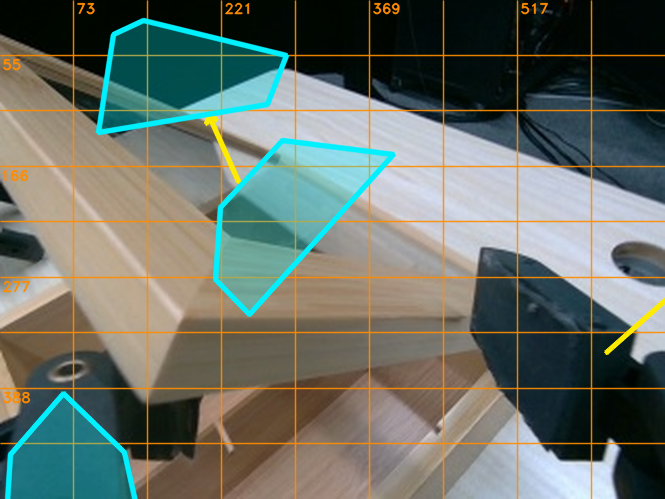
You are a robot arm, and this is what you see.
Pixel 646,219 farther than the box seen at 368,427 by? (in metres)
Behind the box seen at 368,427, at a greater camera distance, sits pixel 646,219, by 0.125 m.

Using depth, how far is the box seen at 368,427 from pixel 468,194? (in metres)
The distance of the box seen at 368,427 from pixel 468,194 is about 0.255 m.

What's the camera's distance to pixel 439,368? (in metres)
Pixel 439,368 sits 0.295 m from the camera.

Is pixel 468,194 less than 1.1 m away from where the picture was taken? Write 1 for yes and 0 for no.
1

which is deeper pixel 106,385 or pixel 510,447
Of pixel 106,385 and pixel 510,447, the one with the larger depth is pixel 510,447.

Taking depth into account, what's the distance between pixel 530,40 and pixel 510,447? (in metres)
The segment joining pixel 530,40 and pixel 510,447 has a length of 1.871 m.

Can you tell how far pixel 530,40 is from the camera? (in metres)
The camera is separated from pixel 530,40 by 1.761 m.

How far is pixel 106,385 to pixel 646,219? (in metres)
The distance separating pixel 106,385 and pixel 646,219 is roughly 0.454 m.

